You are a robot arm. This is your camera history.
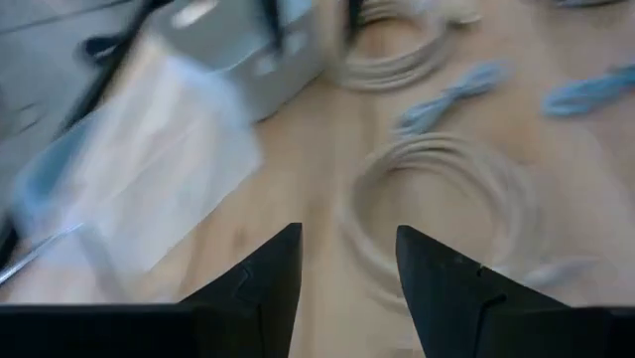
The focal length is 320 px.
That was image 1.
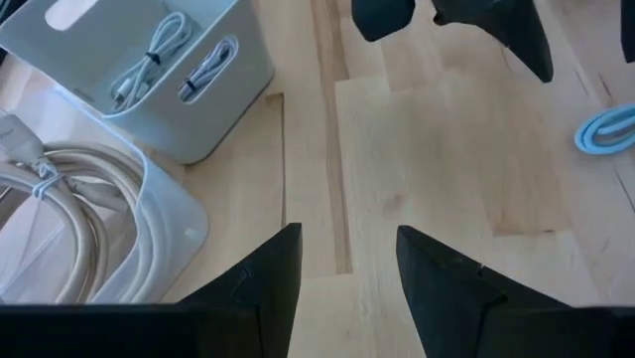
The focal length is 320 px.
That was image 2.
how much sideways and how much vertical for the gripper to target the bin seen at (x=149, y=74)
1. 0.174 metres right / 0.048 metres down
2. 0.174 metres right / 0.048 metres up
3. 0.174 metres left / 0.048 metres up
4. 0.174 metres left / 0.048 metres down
3
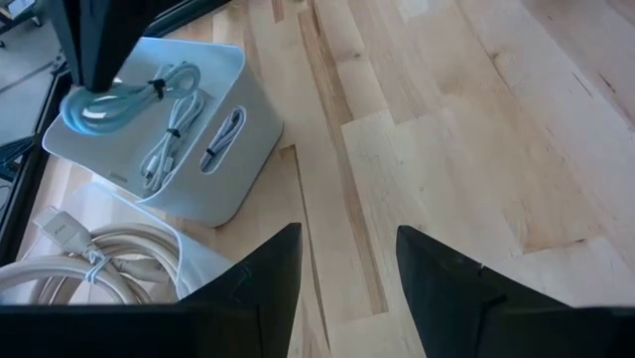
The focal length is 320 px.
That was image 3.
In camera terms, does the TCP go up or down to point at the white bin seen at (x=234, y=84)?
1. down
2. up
2
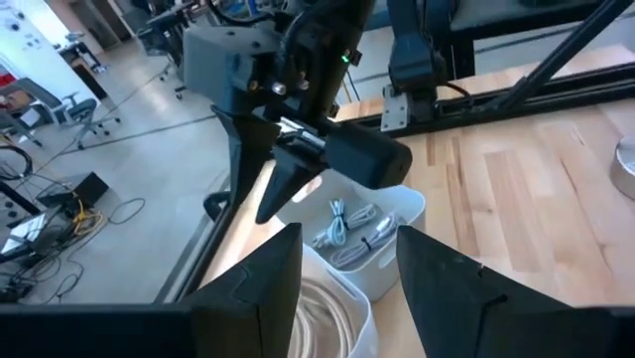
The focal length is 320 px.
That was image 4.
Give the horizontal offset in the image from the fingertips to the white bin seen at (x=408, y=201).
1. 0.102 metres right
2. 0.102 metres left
1
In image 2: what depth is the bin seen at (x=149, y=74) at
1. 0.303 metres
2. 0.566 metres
1
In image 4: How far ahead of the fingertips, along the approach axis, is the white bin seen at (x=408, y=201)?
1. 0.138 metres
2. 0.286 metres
2
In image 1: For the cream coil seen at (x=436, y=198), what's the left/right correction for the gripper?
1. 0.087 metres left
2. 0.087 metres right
2
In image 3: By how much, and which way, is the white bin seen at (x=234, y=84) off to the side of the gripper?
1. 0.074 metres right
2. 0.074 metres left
2
